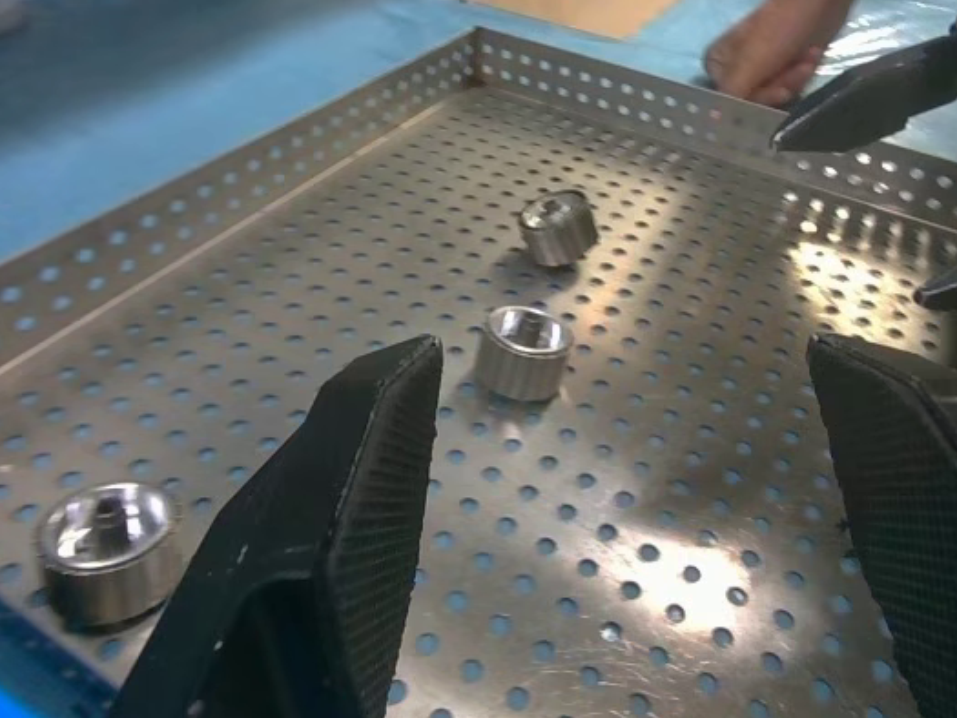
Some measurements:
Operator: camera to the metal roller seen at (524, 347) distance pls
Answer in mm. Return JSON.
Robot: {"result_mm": 259}
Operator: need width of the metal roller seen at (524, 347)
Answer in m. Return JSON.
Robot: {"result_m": 0.031}
